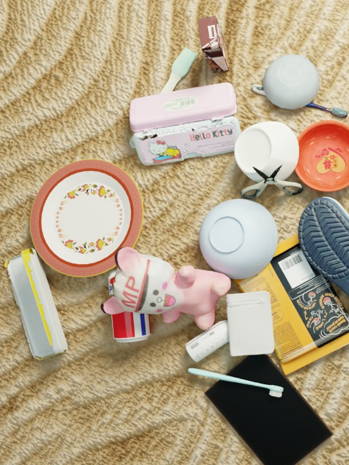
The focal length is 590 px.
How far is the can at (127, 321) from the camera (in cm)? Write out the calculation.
Edges: (118, 269), (126, 342)
True span across the view ≈ 13.7 cm
Span in pixels = √((126 − 118)² + (342 − 269)²) = 73 px
Depth = focal length × true span ÷ span in pixels = 590 × 13.7 ÷ 73 = 110.7 cm
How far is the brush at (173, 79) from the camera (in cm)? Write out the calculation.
Edges: (191, 49), (133, 147)
True span across the view ≈ 21.9 cm
Span in pixels = √((191 − 133)² + (147 − 49)²) = 114 px
Depth = focal length × true span ÷ span in pixels = 590 × 21.9 ÷ 114 = 113.3 cm
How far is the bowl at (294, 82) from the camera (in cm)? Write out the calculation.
Edges: (261, 84), (319, 84)
True span across the view ≈ 10.6 cm
Span in pixels = 319 − 261 = 58 px
Depth = focal length × true span ÷ span in pixels = 590 × 10.6 ÷ 58 = 107.8 cm
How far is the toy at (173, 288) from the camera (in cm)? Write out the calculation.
Edges: (115, 257), (229, 289)
True span across the view ≈ 21.0 cm
Span in pixels = √((229 − 115)² + (289 − 257)²) = 118 px
Depth = focal length × true span ÷ span in pixels = 590 × 21.0 ÷ 118 = 105.0 cm
